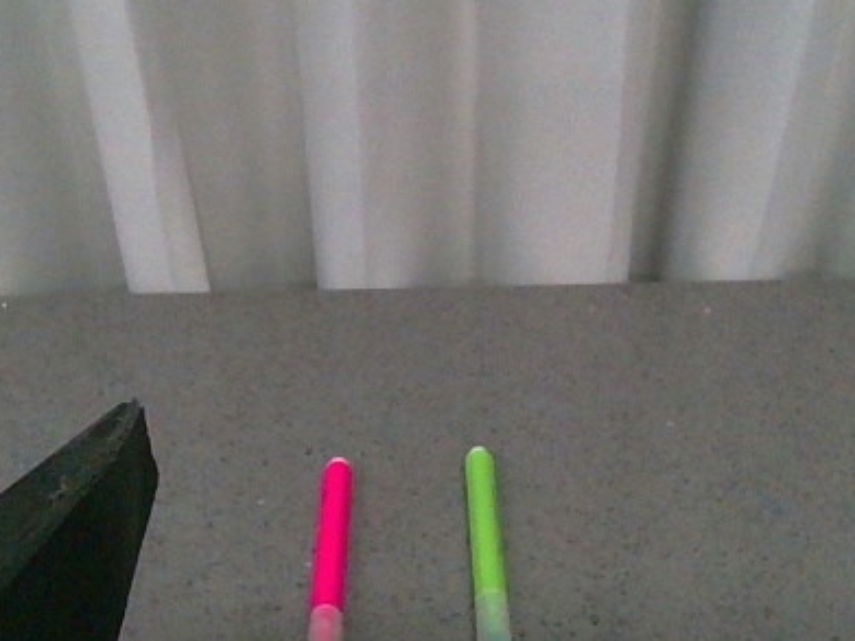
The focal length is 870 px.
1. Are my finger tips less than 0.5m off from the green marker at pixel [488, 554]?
yes
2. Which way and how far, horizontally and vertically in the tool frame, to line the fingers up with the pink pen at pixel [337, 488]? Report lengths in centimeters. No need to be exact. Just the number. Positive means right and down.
(-5, 28)
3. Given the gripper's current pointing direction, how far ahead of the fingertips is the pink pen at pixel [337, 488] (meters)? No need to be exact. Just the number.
0.26
